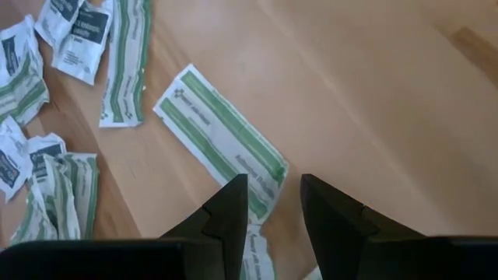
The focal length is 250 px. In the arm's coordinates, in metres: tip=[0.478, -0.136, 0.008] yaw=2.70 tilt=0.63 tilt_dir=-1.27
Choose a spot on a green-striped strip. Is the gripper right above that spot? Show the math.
Green-striped strip: at (236, 125)
Spot straight below the gripper: (283, 182)
Error right in the picture ~ -0.024 m
Error up in the picture ~ 0.027 m
Picture right, in the arm's axes = (cos(yaw), sin(yaw)) = (cos(2.70), sin(2.70)) = (-0.904, 0.427)
Picture up, in the arm's axes = (-sin(yaw), cos(yaw)) = (-0.427, -0.904)
Move = error right * picture right + error up * picture up = -0.024 * (-0.904, 0.427) + 0.027 * (-0.427, -0.904) = (0.010, -0.035) m
Target = tip + move = (0.478, -0.136) + (0.010, -0.035) = (0.488, -0.171) m
Distance to move = sqrt(0.010**2 + (-0.035)**2) = 0.036 m
Lined up (within 0.02 m)? 0.036 >= 0.02, so no
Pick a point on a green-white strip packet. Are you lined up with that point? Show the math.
Green-white strip packet: at (232, 150)
Spot straight below the gripper: (283, 182)
Error right in the picture ~ -0.027 m
Error up in the picture ~ 0.014 m
Picture right, in the arm's axes = (cos(yaw), sin(yaw)) = (cos(2.70), sin(2.70)) = (-0.904, 0.427)
Picture up, in the arm's axes = (-sin(yaw), cos(yaw)) = (-0.427, -0.904)
Move = error right * picture right + error up * picture up = -0.027 * (-0.904, 0.427) + 0.014 * (-0.427, -0.904) = (0.018, -0.024) m
Target = tip + move = (0.478, -0.136) + (0.018, -0.024) = (0.496, -0.160) m
Distance to move = sqrt(0.018**2 + (-0.024)**2) = 0.030 m
Lined up (within 0.02 m)? 0.030 >= 0.02, so no
